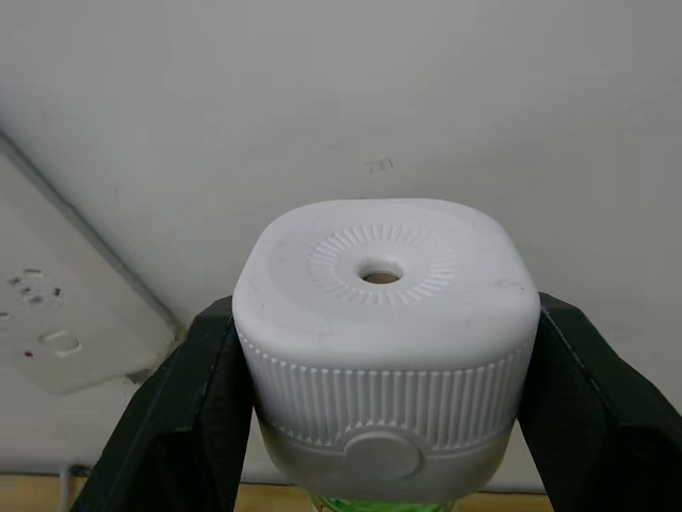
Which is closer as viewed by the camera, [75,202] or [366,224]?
[366,224]

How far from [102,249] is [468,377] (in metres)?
0.198

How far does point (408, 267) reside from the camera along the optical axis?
83 millimetres

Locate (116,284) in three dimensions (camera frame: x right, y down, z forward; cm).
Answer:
(-11.4, 1.3, 20.8)

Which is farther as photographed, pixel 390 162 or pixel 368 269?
pixel 390 162

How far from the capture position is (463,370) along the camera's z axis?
2.51 inches

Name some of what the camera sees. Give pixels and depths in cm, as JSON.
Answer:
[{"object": "heater", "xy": [383, 340], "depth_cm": 6.4}]

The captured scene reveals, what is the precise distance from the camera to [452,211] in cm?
9.8

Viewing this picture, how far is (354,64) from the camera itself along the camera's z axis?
0.151 metres

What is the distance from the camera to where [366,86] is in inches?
6.10

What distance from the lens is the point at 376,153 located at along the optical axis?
17.0 cm

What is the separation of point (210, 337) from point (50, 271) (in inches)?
6.65

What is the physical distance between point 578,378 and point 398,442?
3.0 cm

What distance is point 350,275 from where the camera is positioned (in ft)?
0.264

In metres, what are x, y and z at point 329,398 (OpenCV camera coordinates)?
(-0.002, 0.022, 0.067)

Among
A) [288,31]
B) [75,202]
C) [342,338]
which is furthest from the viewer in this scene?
[75,202]

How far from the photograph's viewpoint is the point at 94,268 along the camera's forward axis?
0.659 feet

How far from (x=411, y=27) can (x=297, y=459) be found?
13.7 cm
